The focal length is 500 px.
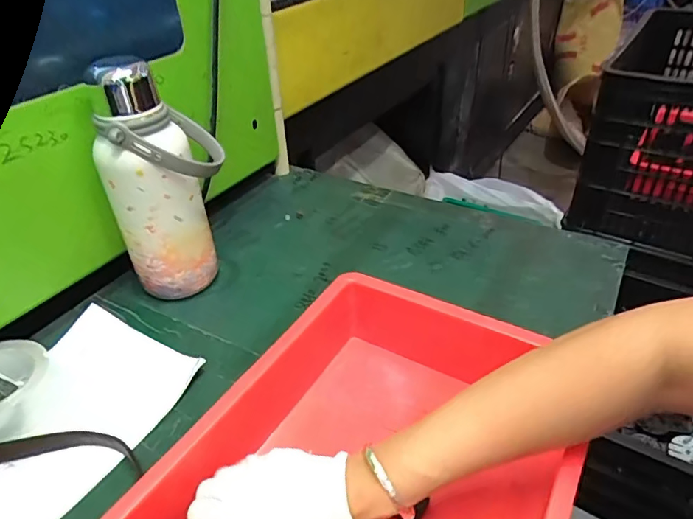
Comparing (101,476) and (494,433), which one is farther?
(101,476)

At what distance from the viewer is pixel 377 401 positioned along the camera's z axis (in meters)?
0.502

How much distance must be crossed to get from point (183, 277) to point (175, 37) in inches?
12.09

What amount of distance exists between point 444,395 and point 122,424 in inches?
12.79

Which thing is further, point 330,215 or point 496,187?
point 496,187

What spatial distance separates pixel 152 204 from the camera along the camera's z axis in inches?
22.00

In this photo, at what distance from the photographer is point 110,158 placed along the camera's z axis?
1.734 feet

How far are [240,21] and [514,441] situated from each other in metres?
0.641

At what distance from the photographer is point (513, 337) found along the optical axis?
451 millimetres

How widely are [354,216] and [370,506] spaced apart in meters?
0.502

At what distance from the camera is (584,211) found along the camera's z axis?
0.897 metres

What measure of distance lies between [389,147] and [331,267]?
1.079m

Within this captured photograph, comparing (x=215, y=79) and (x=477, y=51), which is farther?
(x=477, y=51)

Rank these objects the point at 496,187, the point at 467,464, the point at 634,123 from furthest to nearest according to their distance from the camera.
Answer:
the point at 496,187 → the point at 634,123 → the point at 467,464

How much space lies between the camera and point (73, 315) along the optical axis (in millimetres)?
640

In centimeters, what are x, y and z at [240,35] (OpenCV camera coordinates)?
(-15.0, -31.7, 70.5)

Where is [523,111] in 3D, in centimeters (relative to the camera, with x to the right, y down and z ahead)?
(78.5, -65.7, 221.1)

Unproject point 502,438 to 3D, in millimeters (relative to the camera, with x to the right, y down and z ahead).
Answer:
(105, 121, 336)

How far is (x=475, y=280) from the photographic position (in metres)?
0.645

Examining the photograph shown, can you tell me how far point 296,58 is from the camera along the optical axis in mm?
1073

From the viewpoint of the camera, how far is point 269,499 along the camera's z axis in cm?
35.5

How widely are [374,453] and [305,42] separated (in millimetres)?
895

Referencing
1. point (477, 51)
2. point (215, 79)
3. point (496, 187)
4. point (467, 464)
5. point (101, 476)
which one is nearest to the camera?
point (467, 464)
